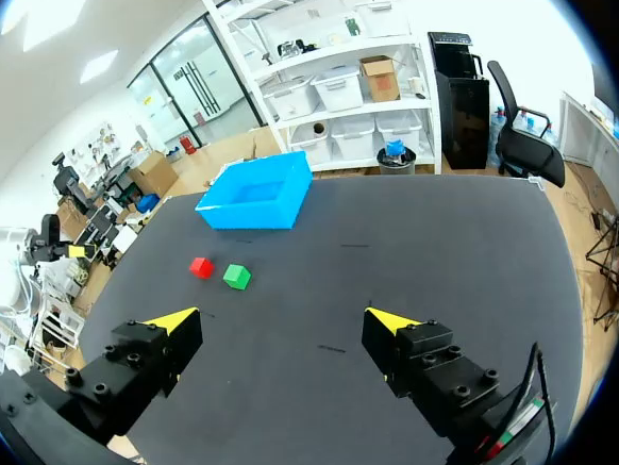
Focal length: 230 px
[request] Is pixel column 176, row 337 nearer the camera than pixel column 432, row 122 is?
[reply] Yep.
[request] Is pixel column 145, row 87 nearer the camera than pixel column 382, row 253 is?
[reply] Nope.
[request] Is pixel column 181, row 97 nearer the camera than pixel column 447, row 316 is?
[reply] Nope.
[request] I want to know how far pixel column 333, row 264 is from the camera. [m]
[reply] It's roughly 0.34 metres from the lens.
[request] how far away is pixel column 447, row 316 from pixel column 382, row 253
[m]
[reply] 0.13 metres or so.
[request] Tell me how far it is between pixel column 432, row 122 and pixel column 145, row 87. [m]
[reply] It's about 4.92 metres.
